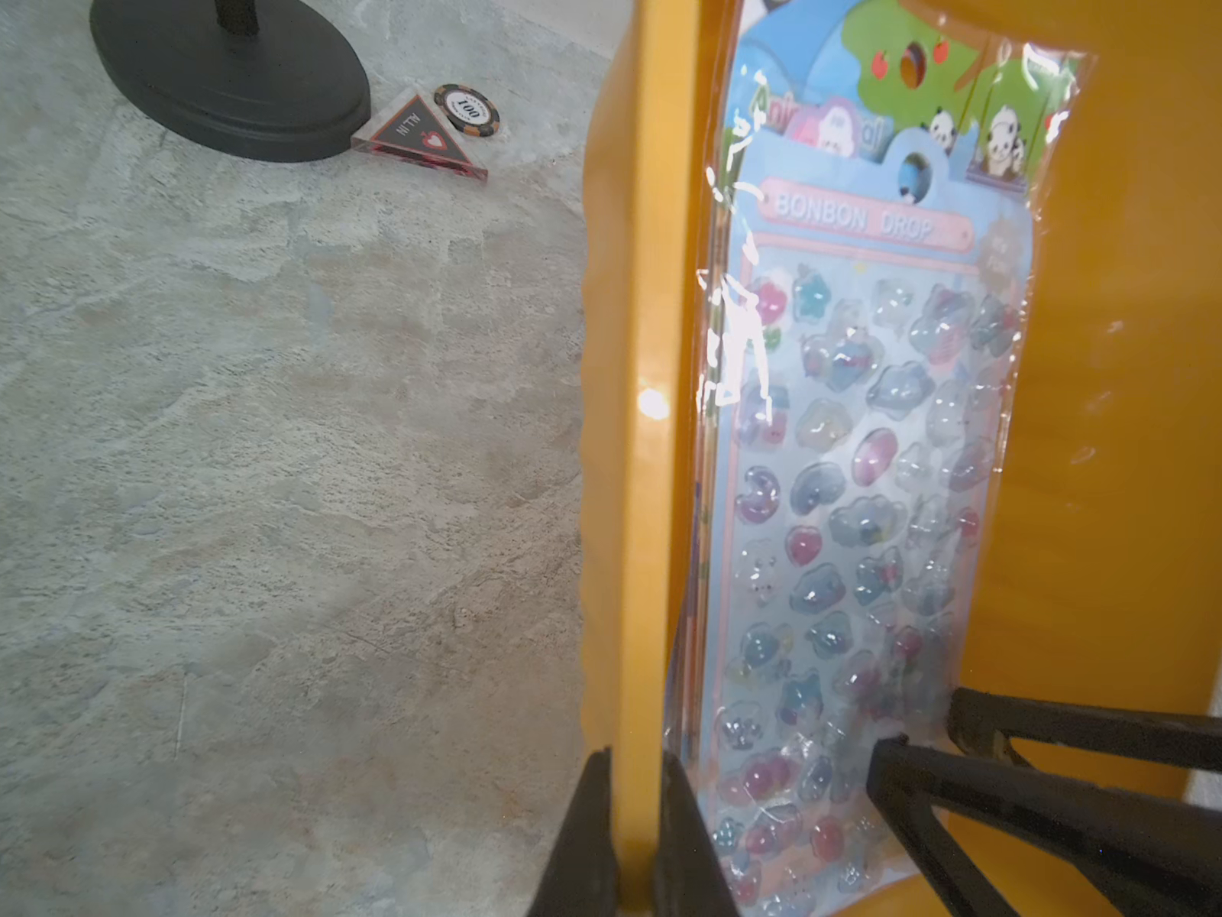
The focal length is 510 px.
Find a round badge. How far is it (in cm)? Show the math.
Location: (464, 103)
Endpoints: (444, 85), (492, 133)
Apparent span = √((492 - 444)² + (133 - 85)²) = 68 px
Physical span ≈ 4.0 cm
Depth = focal length × physical span / apparent span = 510 × 4.0 / 68 = 30.0 cm
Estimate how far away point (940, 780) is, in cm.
12.6
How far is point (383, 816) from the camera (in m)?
0.164
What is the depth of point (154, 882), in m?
0.139
